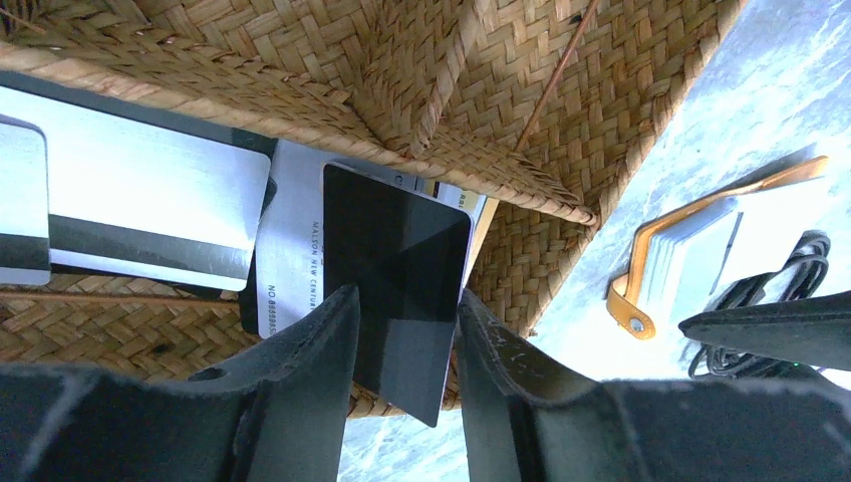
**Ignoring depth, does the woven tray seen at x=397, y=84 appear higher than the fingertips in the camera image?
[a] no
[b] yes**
b

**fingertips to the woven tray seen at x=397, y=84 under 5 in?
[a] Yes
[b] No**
a

